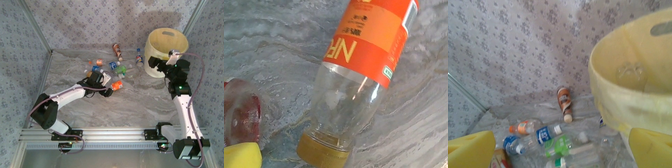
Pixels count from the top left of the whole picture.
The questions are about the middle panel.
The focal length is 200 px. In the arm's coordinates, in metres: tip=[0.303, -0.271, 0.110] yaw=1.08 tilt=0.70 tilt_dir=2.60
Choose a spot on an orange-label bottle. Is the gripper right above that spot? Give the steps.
Orange-label bottle: at (366, 44)
Where the gripper would land: (353, 143)
Offset right in the picture: about 0.008 m
Offset up in the picture: about 0.069 m
Picture right, in the arm's axes = (cos(yaw), sin(yaw)) = (cos(1.08), sin(1.08)) = (0.471, 0.882)
Picture up, in the arm's axes = (-sin(yaw), cos(yaw)) = (-0.882, 0.471)
Move = offset right * picture right + offset up * picture up = 0.008 * (0.471, 0.882) + 0.069 * (-0.882, 0.471) = (-0.057, 0.040) m
New position = tip + move = (0.303, -0.271) + (-0.057, 0.040) = (0.246, -0.231) m
Distance to move = sqrt((-0.057)^2 + 0.040^2) = 0.070 m
Lined up (within 0.02 m)? 0.070 >= 0.02, so no
